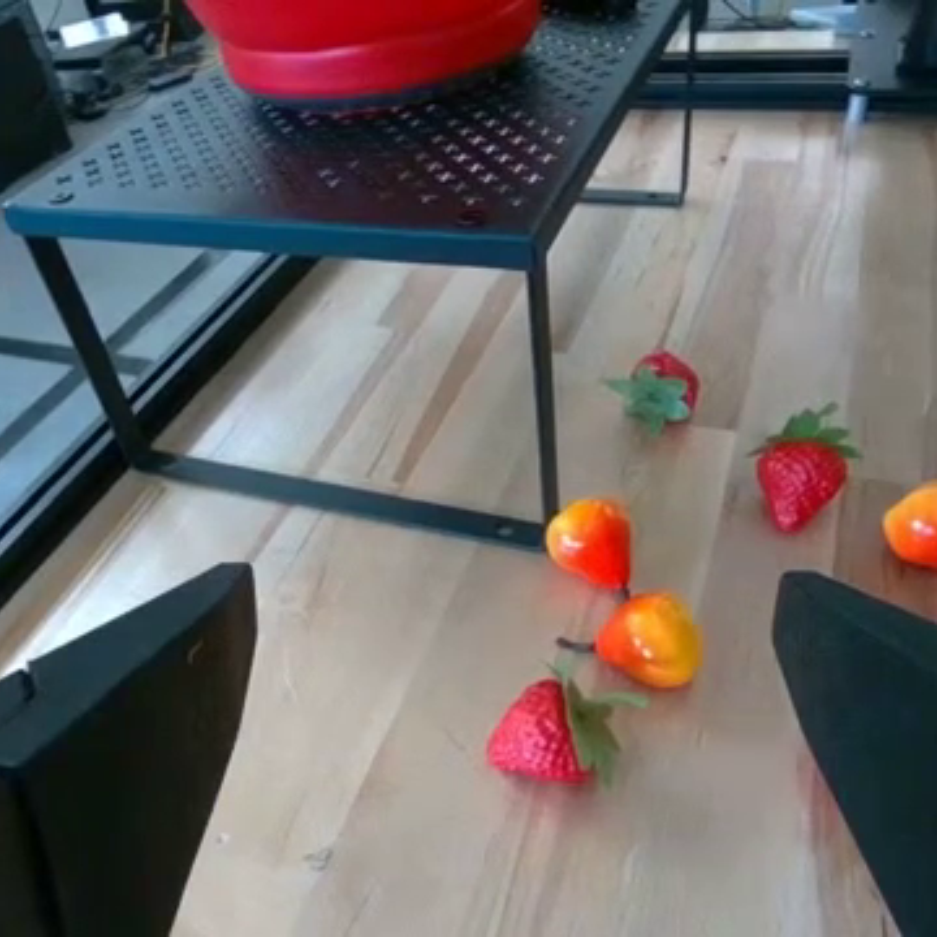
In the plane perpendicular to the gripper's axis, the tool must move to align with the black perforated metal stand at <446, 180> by 1.1 cm to the left and 5.2 cm up.
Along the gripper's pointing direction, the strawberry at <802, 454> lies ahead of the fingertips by 21.1 cm.
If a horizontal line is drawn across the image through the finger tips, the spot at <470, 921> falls below it.
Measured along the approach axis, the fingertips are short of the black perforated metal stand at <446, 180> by 20.9 cm.
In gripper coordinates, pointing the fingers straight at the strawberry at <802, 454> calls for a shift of 12.6 cm to the right and 4.7 cm down.
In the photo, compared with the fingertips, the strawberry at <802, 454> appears higher.
